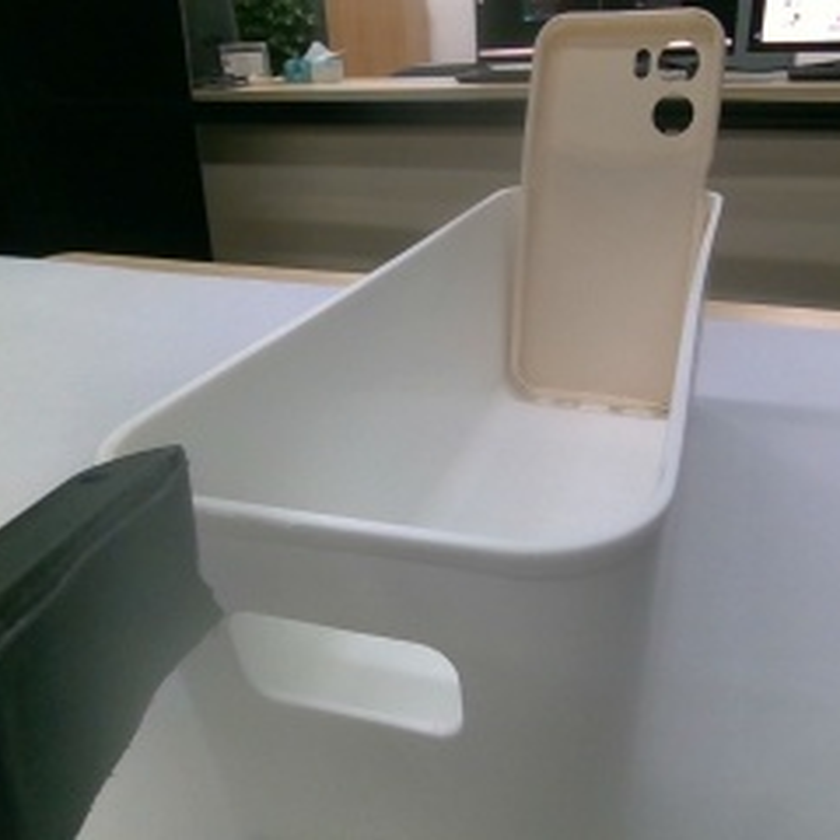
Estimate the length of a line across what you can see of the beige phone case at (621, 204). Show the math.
Actual size: about 8.1 cm
Opposite edges: (526, 194), (706, 214)
Size in pixels = sqrt((706 - 526)^2 + (214 - 194)^2) = 181 px
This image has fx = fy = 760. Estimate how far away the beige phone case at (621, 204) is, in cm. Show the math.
Distance = focal length * actual size / size in pixels = 760 * 8.1 / 181 = 34.0 cm
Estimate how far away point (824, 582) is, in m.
0.246
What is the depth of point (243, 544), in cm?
9.8
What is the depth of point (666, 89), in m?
0.323
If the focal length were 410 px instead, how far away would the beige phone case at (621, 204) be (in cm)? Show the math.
Distance = focal length * actual size / size in pixels = 410 * 8.1 / 181 = 18.3 cm
